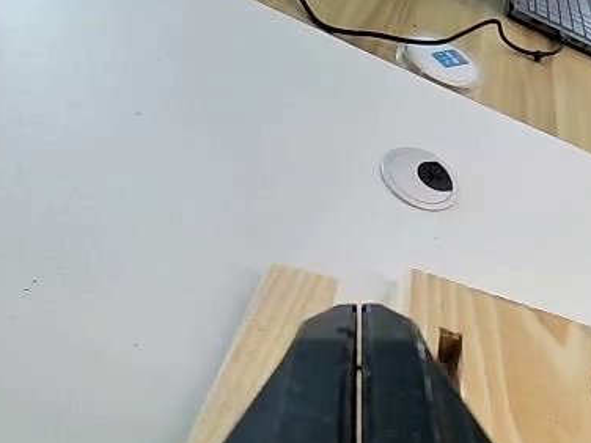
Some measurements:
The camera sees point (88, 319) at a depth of 22.5 cm.
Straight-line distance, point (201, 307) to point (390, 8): 42.8 cm.
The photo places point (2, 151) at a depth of 27.9 cm.
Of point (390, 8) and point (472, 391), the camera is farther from point (390, 8).
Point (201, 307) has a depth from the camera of 23.9 cm.
